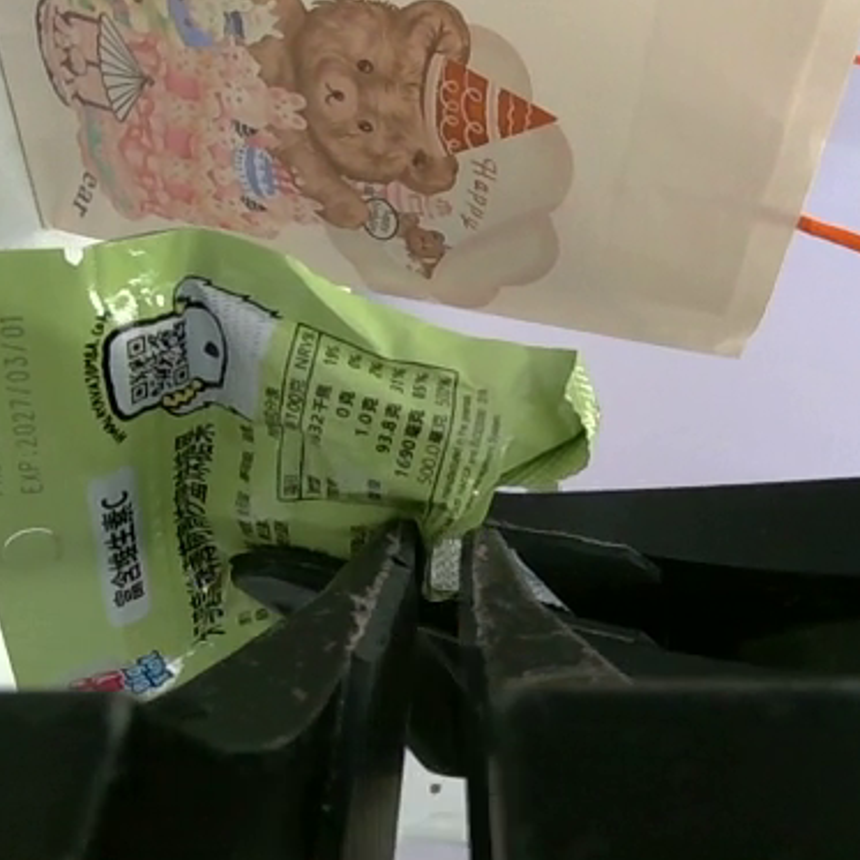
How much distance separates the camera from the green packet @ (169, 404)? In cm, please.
14.7 cm.
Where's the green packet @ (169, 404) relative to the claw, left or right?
Left.
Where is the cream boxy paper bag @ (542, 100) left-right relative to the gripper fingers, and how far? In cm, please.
Right 2.5 cm.
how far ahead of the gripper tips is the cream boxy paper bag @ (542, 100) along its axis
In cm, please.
16.1 cm.
